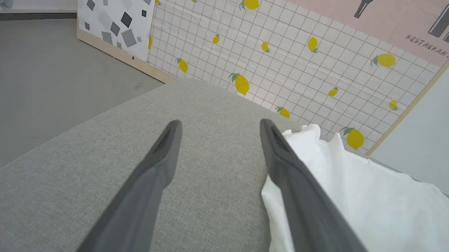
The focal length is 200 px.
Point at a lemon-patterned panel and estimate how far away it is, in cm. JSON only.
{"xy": [301, 54], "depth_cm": 88.7}
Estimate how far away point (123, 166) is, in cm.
24.1
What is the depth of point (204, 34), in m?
1.012
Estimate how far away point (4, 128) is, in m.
0.693
